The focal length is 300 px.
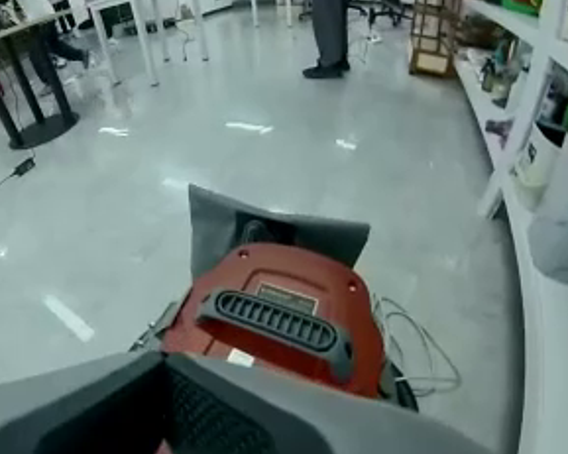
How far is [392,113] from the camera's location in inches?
63.76

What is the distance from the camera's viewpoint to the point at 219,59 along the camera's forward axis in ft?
8.14

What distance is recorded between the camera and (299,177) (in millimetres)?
1172

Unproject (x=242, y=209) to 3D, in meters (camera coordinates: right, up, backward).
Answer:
(-0.056, 0.024, -0.415)

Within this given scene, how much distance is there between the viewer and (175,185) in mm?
1109

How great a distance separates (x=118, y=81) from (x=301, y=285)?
2.76m

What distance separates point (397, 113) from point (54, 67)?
206.8 centimetres

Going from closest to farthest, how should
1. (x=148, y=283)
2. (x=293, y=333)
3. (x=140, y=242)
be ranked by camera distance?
1. (x=293, y=333)
2. (x=148, y=283)
3. (x=140, y=242)

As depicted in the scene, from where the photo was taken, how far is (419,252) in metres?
0.93

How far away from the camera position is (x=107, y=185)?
1.09m

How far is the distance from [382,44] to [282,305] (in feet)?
10.95

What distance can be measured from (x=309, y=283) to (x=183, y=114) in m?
1.59

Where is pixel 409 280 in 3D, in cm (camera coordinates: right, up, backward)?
(35.1, -14.4, -86.0)

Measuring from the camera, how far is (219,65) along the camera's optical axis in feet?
7.72

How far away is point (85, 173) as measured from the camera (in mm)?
1158

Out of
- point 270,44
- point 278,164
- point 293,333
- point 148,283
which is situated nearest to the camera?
point 293,333

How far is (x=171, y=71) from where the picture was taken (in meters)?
2.30

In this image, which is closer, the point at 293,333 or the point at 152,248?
the point at 293,333

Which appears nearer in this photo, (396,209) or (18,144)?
(396,209)

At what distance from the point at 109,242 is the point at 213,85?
5.029ft

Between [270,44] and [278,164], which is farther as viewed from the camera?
[270,44]

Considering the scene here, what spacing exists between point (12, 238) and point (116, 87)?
184.5cm

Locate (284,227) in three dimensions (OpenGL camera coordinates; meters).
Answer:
(0.000, 0.000, -0.407)
